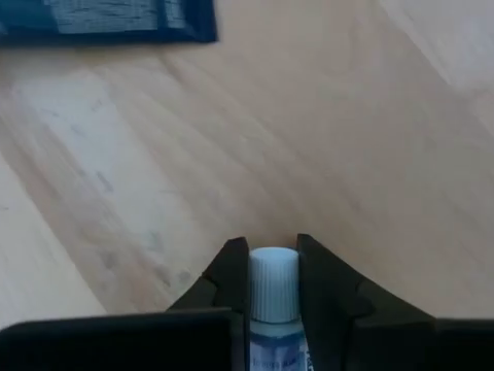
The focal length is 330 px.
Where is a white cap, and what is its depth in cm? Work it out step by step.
Position in the image: (275, 261)
Edges: (273, 247), (275, 322)
Span in the image = √((275 − 273)² + (322 − 247)²) = 75 px
True span ≈ 2.0 cm
Depth = focal length × true span ÷ span in the image = 330 × 2.0 ÷ 75 = 8.8 cm
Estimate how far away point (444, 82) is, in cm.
10.0
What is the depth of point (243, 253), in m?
0.091
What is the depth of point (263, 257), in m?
0.089
